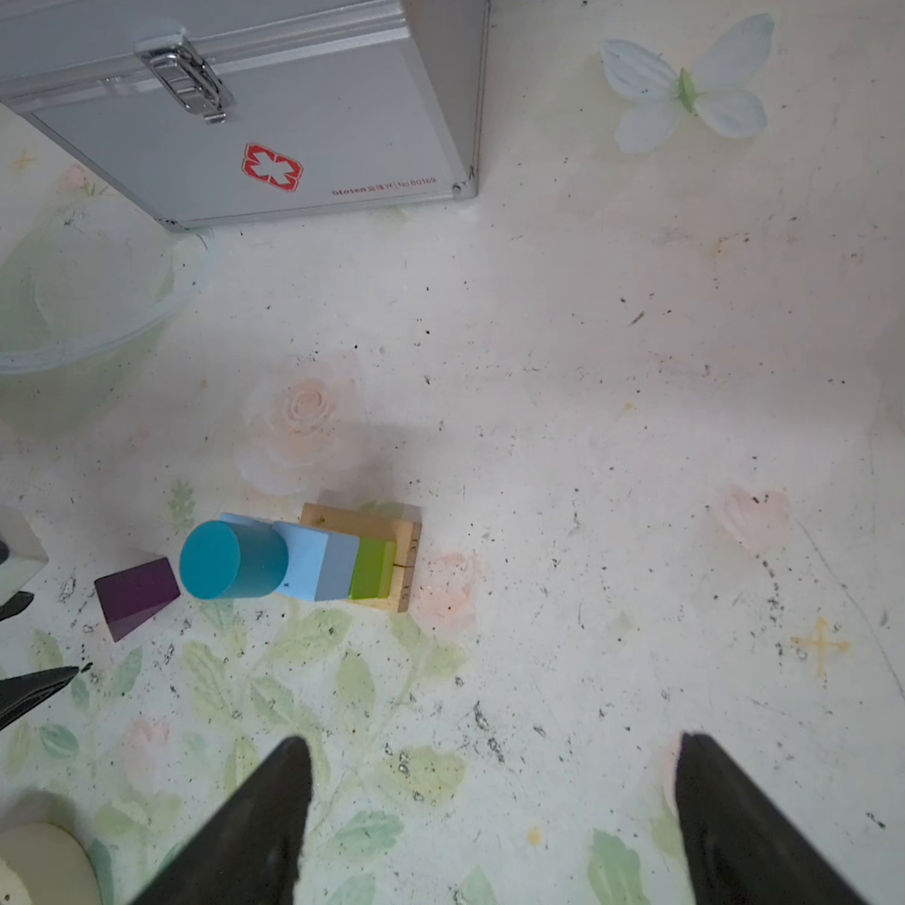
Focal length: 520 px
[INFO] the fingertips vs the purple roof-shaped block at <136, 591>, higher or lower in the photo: Lower
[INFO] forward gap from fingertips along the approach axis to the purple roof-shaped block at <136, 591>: 210 mm
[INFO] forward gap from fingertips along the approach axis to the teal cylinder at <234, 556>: 110 mm
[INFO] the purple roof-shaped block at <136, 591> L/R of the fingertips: Left
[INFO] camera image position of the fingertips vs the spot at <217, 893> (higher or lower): Higher
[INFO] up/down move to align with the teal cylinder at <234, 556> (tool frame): Down 34 mm
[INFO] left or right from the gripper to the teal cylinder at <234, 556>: Left
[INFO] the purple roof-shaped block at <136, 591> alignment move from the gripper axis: Left 230 mm, down 131 mm
